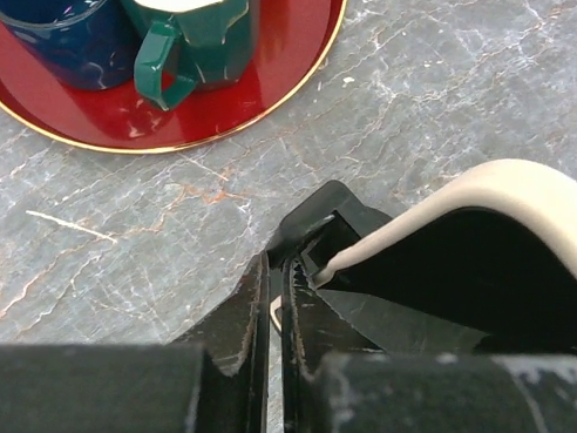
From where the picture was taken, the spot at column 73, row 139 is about 326 mm away.
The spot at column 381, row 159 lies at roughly 340 mm from the camera.
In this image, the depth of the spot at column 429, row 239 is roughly 87 mm.
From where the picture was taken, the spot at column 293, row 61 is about 351 mm away.
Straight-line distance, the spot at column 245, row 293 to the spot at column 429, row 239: 45 mm.
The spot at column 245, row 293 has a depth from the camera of 108 mm.
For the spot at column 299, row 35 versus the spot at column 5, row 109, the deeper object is the spot at column 299, row 35.
